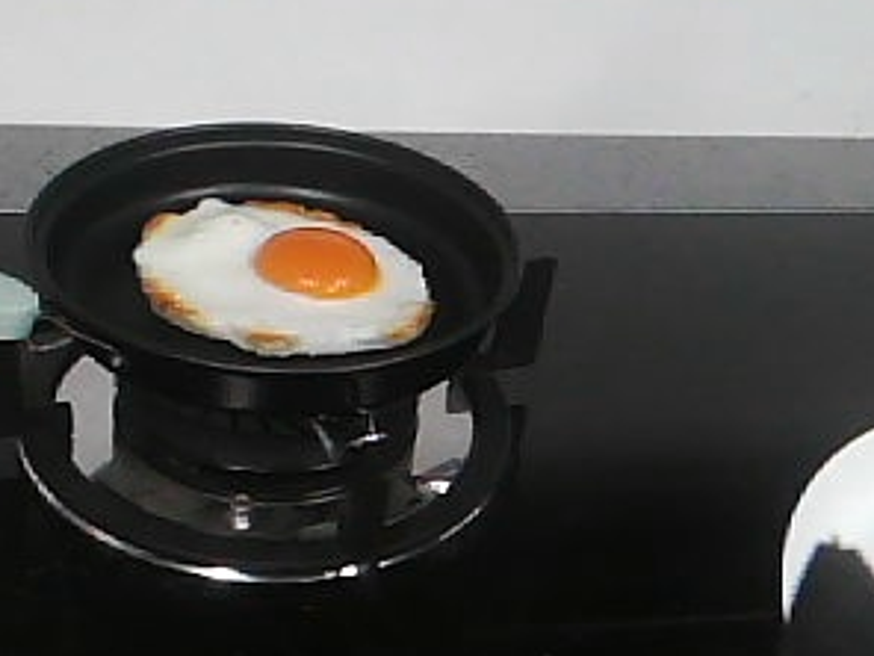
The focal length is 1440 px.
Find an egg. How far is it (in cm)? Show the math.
Pixel: (281, 279)
Opposite edges: (139, 272), (425, 284)
Apparent size = √((425 - 139)² + (284 - 272)²) = 286 px
Actual size ≈ 9.6 cm
Depth = focal length · actual size / apparent size = 1440 · 9.6 / 286 = 48.3 cm
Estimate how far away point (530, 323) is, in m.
0.553
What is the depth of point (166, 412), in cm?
48.1
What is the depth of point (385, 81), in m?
0.753
